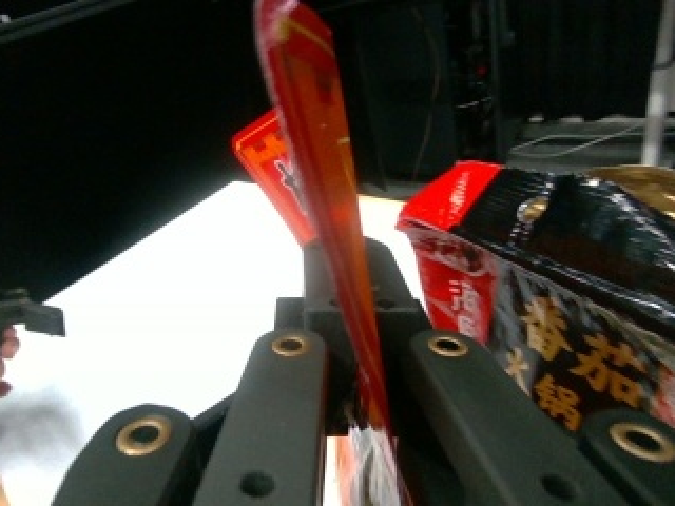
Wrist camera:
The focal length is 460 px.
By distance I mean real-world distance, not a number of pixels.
Operator: What's the as-the-crow-flies distance from point x=648, y=401 to point x=62, y=384? Tell me briefly.
Robot: Just about 496 millimeters.
Operator: Does point x=623, y=294 lie beyond 55 millimeters of the camera?
Robot: Yes
Operator: How far is point x=171, y=104 to point x=45, y=481? Tell me briefly.
Robot: Close to 1225 millimeters.
Operator: Estimate the extra distance from the camera to point x=171, y=104 compared with point x=62, y=384. Tell me briefly.
Robot: It's 911 millimeters farther away.
